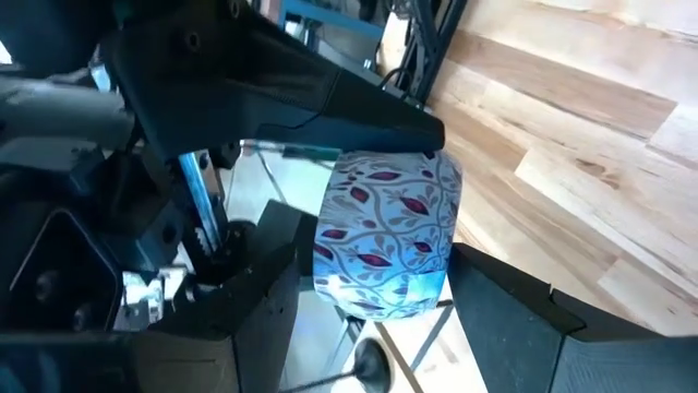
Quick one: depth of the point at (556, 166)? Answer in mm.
~398 millimeters
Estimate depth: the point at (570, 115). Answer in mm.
~386 millimeters
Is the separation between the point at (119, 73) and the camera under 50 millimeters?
Nope
